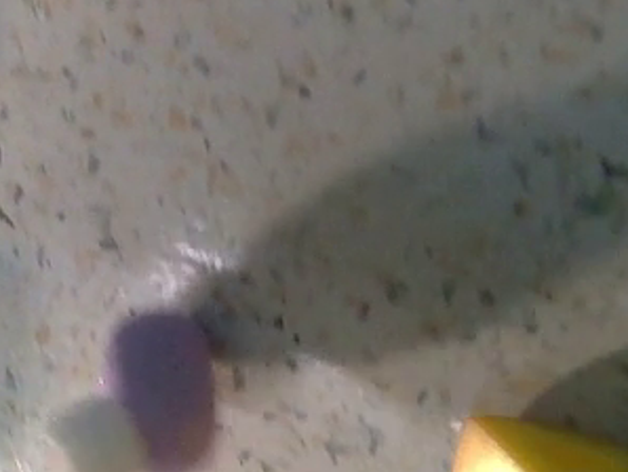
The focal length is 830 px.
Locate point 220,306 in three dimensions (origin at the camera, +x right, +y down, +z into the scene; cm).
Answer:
(-1.3, 0.9, 11.0)

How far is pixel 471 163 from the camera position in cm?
9.0

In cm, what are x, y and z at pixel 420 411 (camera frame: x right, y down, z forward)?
(1.2, 2.0, 10.1)

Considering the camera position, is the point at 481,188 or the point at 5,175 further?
the point at 5,175

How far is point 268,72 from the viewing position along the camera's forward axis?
0.097 metres

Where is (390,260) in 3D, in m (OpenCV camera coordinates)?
(0.008, 0.003, 0.097)

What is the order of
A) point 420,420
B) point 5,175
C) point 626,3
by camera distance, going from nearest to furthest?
point 626,3
point 420,420
point 5,175

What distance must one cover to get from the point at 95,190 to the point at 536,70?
6.1 cm

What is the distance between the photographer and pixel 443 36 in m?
0.087

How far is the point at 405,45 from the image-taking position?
3.50 inches

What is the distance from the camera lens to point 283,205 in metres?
0.101

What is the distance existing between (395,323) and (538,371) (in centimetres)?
1.6

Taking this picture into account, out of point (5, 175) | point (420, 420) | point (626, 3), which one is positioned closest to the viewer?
point (626, 3)

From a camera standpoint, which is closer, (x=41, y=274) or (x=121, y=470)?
(x=121, y=470)

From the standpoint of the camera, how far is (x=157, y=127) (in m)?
0.106

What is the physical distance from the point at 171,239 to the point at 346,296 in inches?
1.00

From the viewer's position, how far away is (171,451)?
0.093 m

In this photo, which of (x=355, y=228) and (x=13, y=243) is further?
(x=13, y=243)

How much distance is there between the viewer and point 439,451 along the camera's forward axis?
0.333 ft

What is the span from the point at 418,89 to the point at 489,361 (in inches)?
1.21

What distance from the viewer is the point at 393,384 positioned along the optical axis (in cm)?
10.1

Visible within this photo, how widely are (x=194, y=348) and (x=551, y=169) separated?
0.161 feet

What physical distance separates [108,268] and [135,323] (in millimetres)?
12
